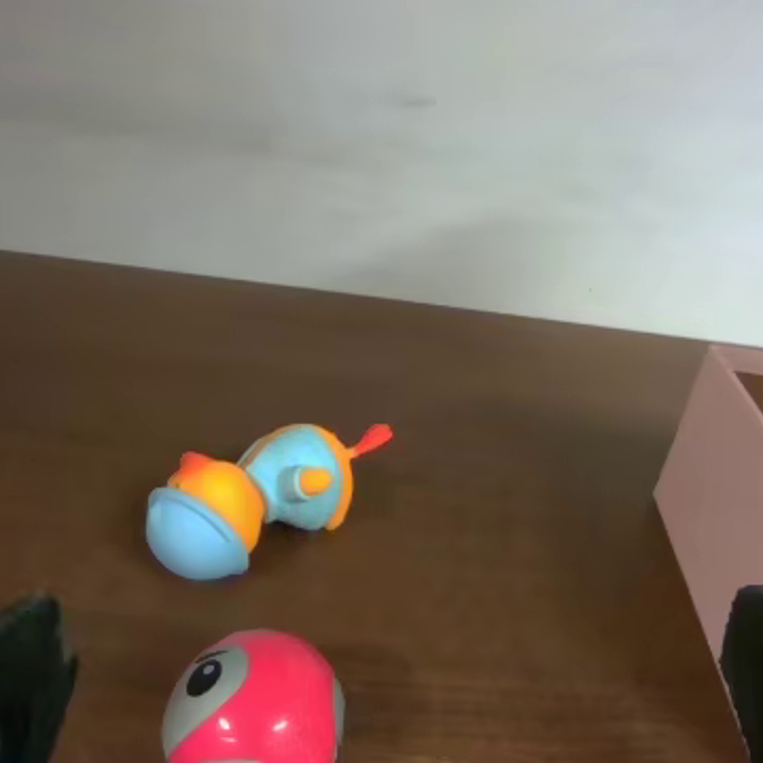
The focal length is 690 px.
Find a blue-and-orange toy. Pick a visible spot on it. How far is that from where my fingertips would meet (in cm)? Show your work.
Where the fingertips would meet: at (396, 627), depth ~ 9.5 cm
Blue-and-orange toy: at (287, 486), depth ~ 32.9 cm
Ahead = object depth - fingertip depth = 32.9 - 9.5 = 23.4 cm
Right of the fingertips ~ -5.5 cm
Down from the fingertips ~ 1.5 cm
Straight-line distance = sqrt(ahead**2 + right**2 + down**2) = sqrt(23.4**2 + (-5.5)**2 + 1.5**2) = 24.1 cm
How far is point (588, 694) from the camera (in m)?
0.290
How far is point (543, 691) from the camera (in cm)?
28.9
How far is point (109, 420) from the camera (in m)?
0.421
